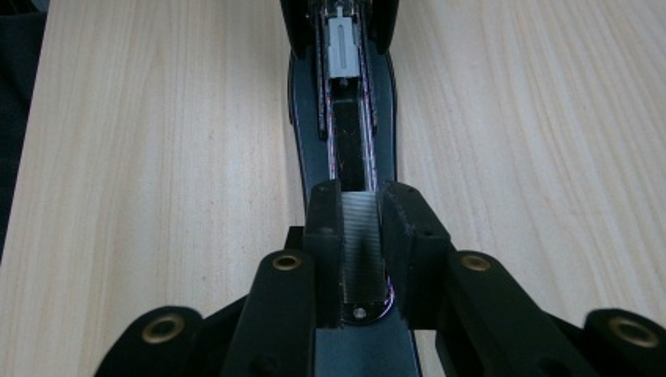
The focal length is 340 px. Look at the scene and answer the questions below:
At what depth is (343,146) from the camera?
13.2cm

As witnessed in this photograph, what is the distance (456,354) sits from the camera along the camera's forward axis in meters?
0.065

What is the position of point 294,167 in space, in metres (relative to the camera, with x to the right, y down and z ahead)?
(-0.018, -0.011, 0.168)

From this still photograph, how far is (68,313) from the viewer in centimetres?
15.3

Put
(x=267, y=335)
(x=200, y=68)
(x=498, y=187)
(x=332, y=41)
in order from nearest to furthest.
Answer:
(x=267, y=335) < (x=332, y=41) < (x=498, y=187) < (x=200, y=68)

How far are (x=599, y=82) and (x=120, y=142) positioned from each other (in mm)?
251

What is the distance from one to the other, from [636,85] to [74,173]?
29.2 cm

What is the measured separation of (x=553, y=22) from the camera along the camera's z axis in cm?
18.8

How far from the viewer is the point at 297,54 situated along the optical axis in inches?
6.17

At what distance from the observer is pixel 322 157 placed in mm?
158

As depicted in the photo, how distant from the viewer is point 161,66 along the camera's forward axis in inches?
7.41

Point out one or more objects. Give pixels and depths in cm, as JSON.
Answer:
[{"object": "staple strip", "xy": [362, 242], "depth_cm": 10.7}, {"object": "silver-grey pusher block", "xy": [343, 47], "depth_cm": 13.9}]

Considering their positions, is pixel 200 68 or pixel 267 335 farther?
pixel 200 68

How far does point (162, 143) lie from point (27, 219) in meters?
0.073

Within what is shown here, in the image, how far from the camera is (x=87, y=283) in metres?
0.156

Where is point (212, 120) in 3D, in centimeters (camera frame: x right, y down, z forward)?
(-6.2, -3.6, 17.8)

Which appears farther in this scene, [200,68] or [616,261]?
[200,68]

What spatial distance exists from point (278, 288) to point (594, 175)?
6.69 inches
